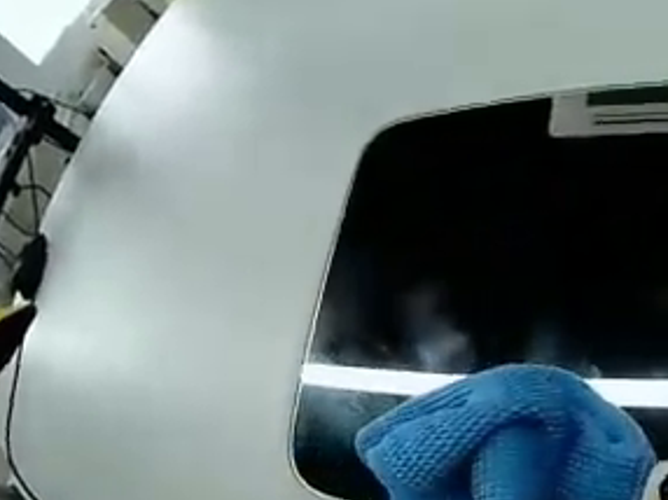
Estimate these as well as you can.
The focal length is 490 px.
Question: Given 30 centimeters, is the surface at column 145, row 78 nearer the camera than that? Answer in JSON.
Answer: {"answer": false}

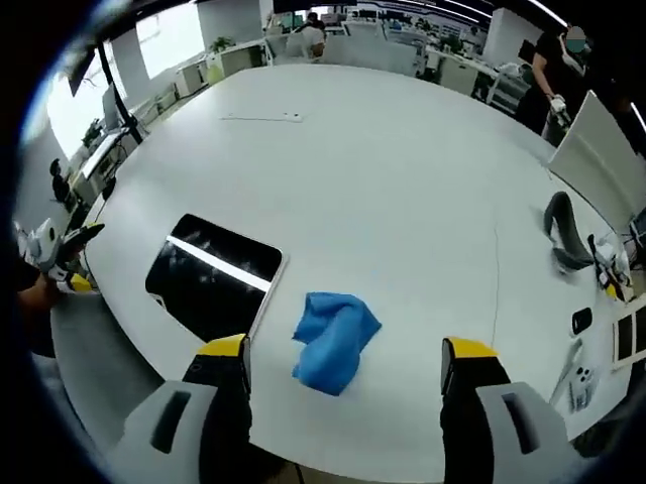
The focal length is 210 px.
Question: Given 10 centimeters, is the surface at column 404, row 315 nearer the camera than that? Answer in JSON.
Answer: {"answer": false}

